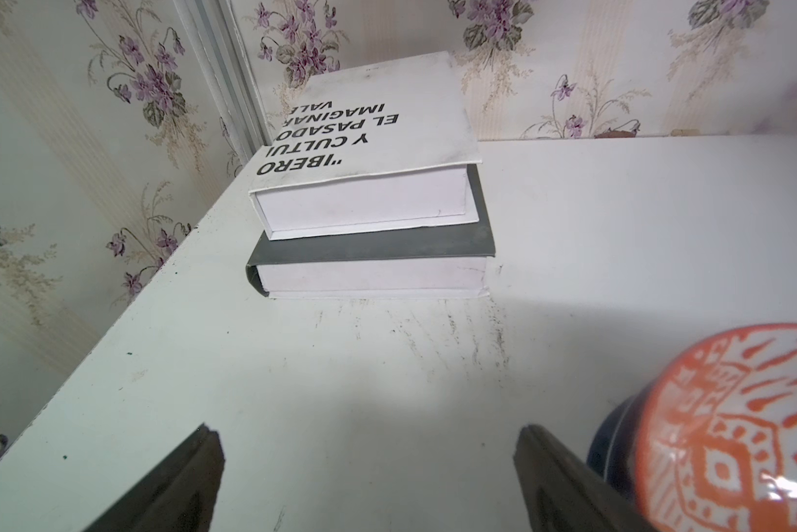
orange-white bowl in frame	true
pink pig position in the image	pink pig not visible
